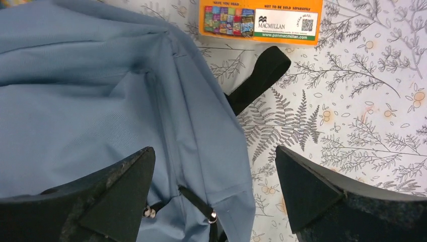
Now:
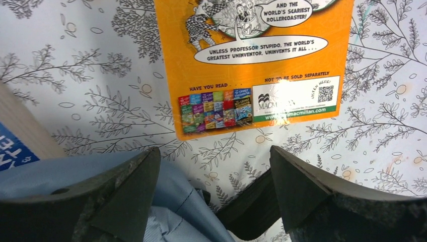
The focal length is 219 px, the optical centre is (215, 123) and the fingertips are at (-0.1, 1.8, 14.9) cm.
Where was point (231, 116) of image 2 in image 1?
[238, 27]
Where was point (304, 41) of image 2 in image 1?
out of view
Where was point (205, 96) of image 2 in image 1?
[222, 9]
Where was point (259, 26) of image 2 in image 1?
out of view
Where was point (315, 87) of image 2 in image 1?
[300, 18]
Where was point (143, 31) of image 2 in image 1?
out of view
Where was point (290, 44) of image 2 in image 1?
out of view
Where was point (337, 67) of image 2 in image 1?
[315, 6]
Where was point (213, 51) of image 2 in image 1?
out of view
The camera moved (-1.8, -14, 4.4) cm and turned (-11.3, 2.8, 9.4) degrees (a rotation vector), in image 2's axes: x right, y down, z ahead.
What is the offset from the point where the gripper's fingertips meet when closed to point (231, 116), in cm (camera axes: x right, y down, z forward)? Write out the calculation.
Match in image 1: (238, 27)
Lens distortion: small
Without the rotation = (238, 27) rotated by (11.3, -2.8, -9.4) degrees = (208, -32)
Disparity in y = -32 − 116 = -148 px
Pixels from centre = -32 − 123 = -155 px
Depth = (focal length × move down − pixels from centre × move ahead) ÷ disparity = (219 × (-14) − (-155) × 4.4) ÷ (-148) = (-3066 − (-682)) ÷ (-148) = -2384 ÷ (-148) = 16.1 cm
Right of the camera = (x − centre x) × depth ÷ focal length = (231 − 215) × 16.1 ÷ 219 = 1.2 cm
Down from the camera = (y − centre y) × depth ÷ focal length = (116 − 123) × 16.1 ÷ 219 = -0.5 cm
From the fingertips = (right, down, depth) − fingertips = (1.2, -0.5, 16.1) − (-0.1, 1.8, 14.9) = (1.3, -2.3, 1.2) cm
Between the fingers? no
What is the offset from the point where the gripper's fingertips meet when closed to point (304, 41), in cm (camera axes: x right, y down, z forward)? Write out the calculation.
Match in image 1: out of view, so can't triangulate
Estimated depth ≈ 14.8 cm
Right of the camera = (x − centre x) × depth ÷ focal length = (304 − 215) × 14.8 ÷ 219 = 6.0 cm
Down from the camera = (y − centre y) × depth ÷ focal length = (41 − 123) × 14.8 ÷ 219 = -5.5 cm
From the fingertips = (right, down, depth) − fingertips = (6.0, -5.5, 14.8) − (-0.1, 1.8, 14.9) = (6.1, -7.3, -0.1) cm
Between the fingers? no
